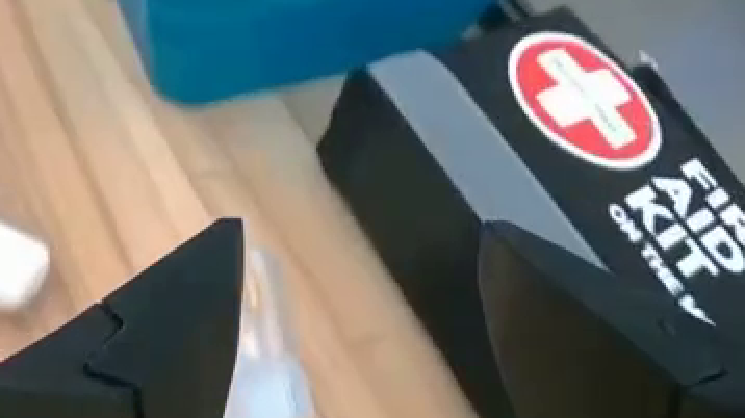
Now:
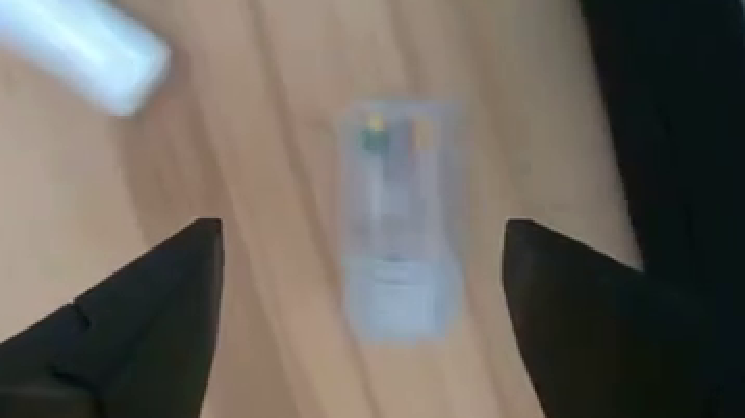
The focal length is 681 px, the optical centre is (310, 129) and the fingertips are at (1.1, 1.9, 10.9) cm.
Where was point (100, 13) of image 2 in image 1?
out of view
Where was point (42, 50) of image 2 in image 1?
out of view
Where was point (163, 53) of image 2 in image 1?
[43, 251]
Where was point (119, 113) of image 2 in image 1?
[7, 304]
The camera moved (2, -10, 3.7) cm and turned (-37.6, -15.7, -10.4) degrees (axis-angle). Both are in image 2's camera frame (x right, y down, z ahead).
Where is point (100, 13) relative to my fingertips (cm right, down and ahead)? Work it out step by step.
Match in image 1: out of view, so can't triangulate
Depth ≈ 17.0 cm
Right of the camera = (x - centre x) · depth / focal length = (100 - 310) · 17.0 / 681 = -5.2 cm
Down from the camera = (y - centre y) · depth / focal length = (13 - 129) · 17.0 / 681 = -2.9 cm
Offset = (right, down, depth) - fingertips = (-5.2, -2.9, 17.0) - (1.1, 1.9, 10.9) = (-6.3, -4.8, 6.1) cm
Is that point where the fingertips would close? no
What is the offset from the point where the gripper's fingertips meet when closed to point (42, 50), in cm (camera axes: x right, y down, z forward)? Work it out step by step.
Match in image 1: out of view, so can't triangulate
Depth ≈ 17.0 cm
Right of the camera = (x - centre x) · depth / focal length = (42 - 310) · 17.0 / 681 = -6.7 cm
Down from the camera = (y - centre y) · depth / focal length = (50 - 129) · 17.0 / 681 = -2.0 cm
Offset = (right, down, depth) - fingertips = (-6.7, -2.0, 17.0) - (1.1, 1.9, 10.9) = (-7.8, -3.9, 6.1) cm
Is that point where the fingertips would close? no
